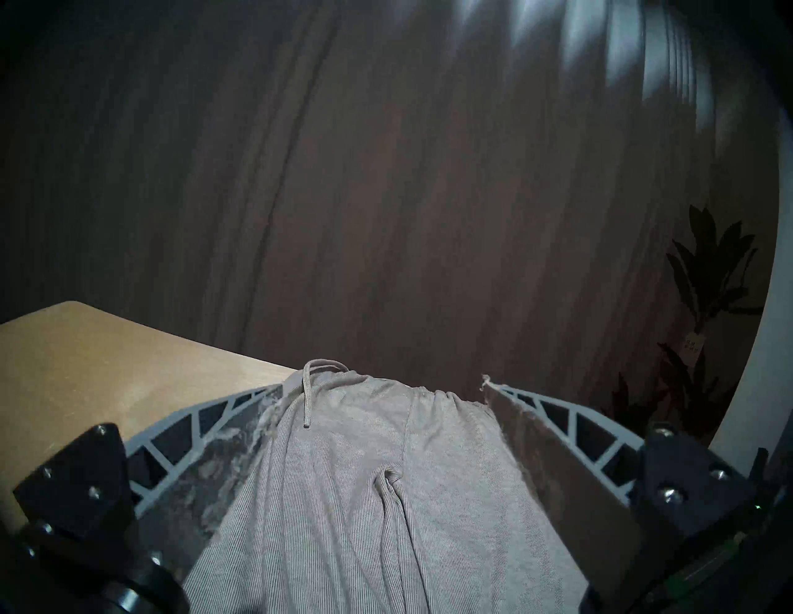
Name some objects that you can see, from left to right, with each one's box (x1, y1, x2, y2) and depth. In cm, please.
dark curtain: [0, 0, 720, 405]; 106.6 cm
gray drawstring pants: [185, 360, 586, 614]; 25.8 cm
green leafy plant: [611, 372, 669, 437]; 106.3 cm

